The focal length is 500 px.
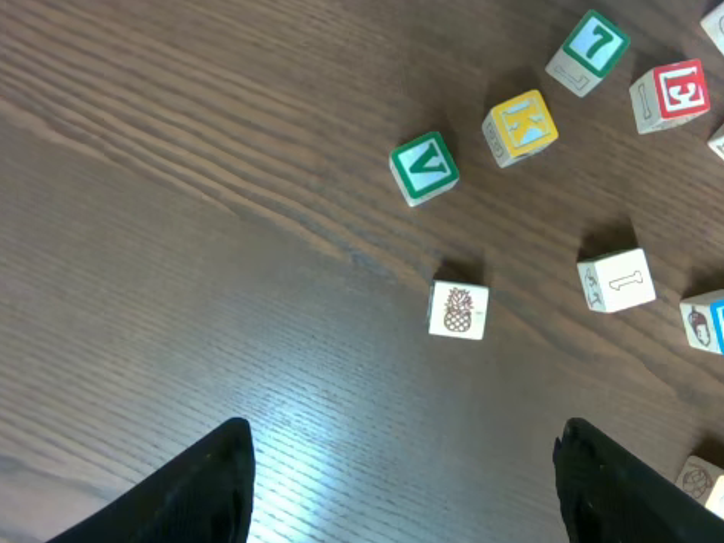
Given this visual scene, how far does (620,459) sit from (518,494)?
26.0cm

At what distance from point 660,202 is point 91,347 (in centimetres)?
36.3

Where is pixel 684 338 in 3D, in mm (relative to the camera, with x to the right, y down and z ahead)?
(202, 42, 294)

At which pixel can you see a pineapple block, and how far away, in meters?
[458, 309], 0.272 meters

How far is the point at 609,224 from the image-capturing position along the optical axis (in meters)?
0.30

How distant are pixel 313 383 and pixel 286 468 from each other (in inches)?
2.17

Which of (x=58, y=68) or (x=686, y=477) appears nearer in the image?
(x=686, y=477)

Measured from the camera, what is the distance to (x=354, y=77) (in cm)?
30.7

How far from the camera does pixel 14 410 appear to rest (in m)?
0.32

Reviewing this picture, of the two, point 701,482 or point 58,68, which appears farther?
point 58,68

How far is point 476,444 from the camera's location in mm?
302

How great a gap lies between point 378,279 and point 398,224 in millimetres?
36

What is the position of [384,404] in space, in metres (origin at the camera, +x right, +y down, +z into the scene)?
(0.015, 0.082, 0.305)

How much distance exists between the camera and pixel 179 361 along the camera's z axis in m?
0.31

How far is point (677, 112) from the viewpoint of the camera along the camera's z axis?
0.27m

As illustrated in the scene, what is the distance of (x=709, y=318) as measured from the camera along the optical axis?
266 mm

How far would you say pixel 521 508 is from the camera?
0.984 feet
